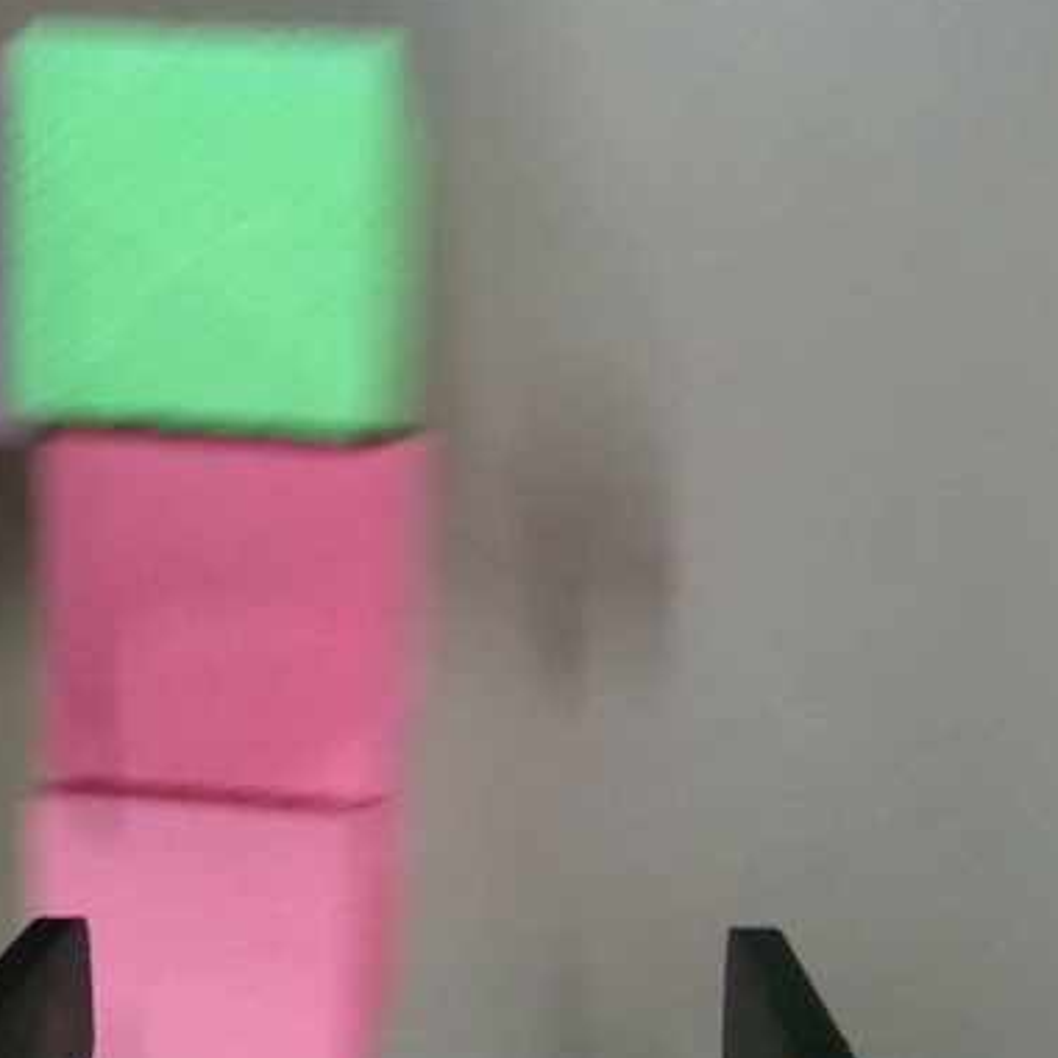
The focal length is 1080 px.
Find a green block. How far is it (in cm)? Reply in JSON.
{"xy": [212, 185], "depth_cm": 17.0}
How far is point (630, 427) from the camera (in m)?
0.229
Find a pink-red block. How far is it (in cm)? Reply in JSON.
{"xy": [226, 583], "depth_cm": 17.9}
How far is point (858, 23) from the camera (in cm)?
21.4
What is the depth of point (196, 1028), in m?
0.189
